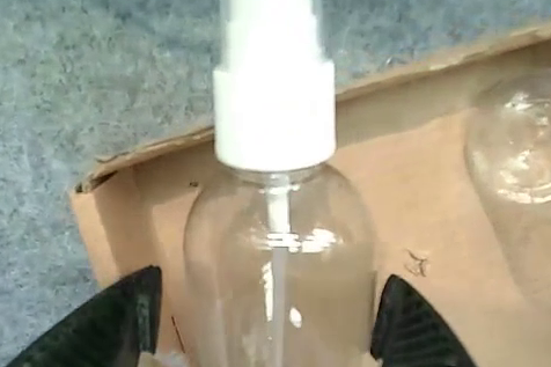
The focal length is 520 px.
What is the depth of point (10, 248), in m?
0.15
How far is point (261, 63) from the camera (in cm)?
8.9
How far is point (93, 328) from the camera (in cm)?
10.4
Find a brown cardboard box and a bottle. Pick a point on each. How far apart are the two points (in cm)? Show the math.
Brown cardboard box: at (402, 116), depth ≈ 14.9 cm
Bottle: at (512, 131), depth ≈ 14.9 cm
Gap in the image plane ≈ 3.1 cm
Depth gap = 14.9 − 14.9 = 0.0 cm
Distance = √(gap in the image plane² + depth gap²) = √(3.1² + 0.0²) = 3.1 cm
